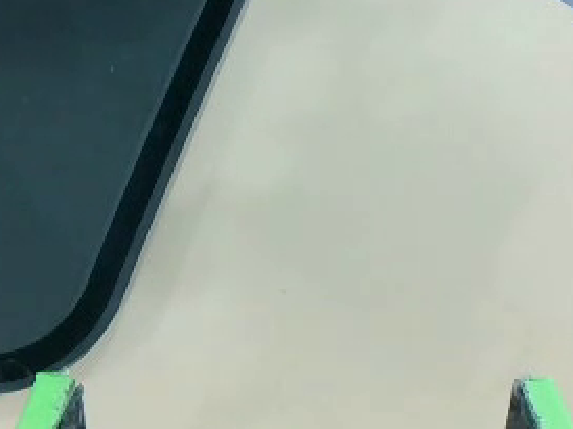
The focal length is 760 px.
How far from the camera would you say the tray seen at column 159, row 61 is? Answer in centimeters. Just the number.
31.6

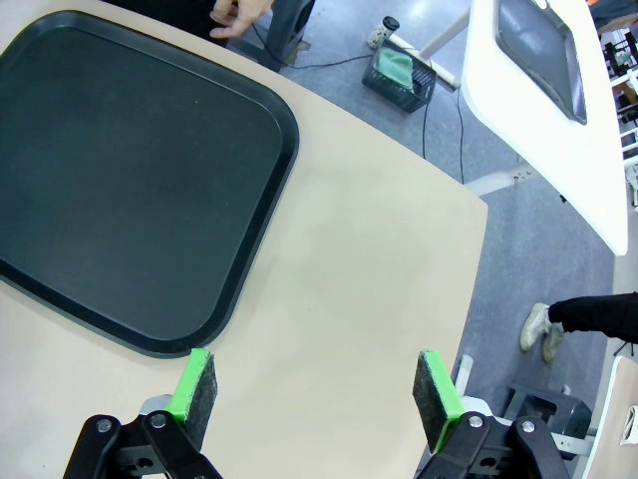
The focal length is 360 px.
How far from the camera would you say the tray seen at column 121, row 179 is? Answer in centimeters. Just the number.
27.7

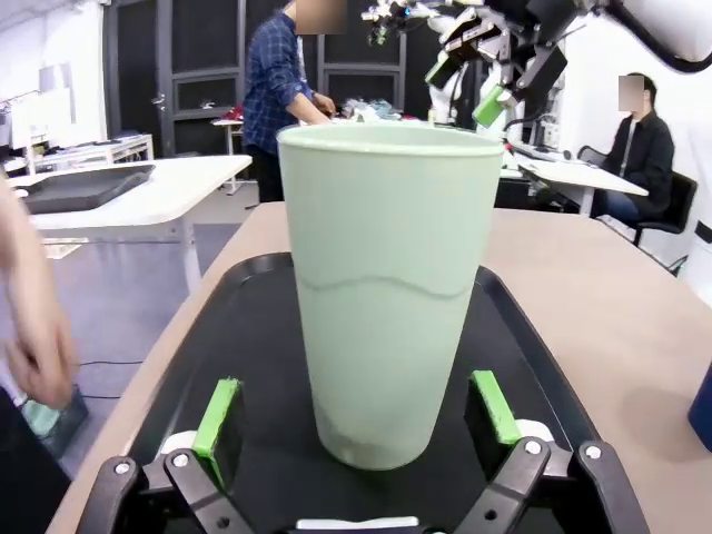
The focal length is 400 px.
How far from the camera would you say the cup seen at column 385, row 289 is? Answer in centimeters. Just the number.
13.8

